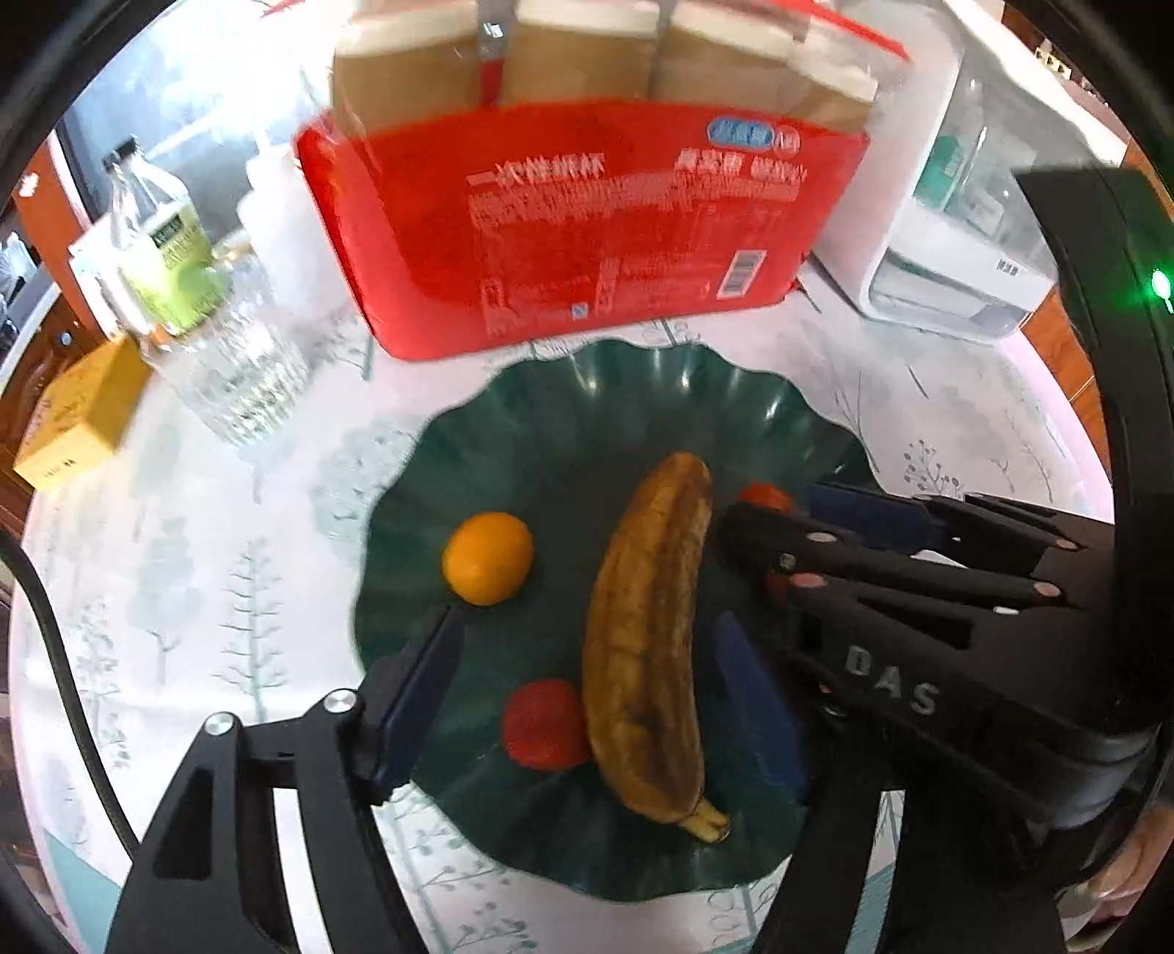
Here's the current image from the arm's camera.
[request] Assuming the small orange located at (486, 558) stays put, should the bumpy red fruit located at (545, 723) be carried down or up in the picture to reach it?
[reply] up
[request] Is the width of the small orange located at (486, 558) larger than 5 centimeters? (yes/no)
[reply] No
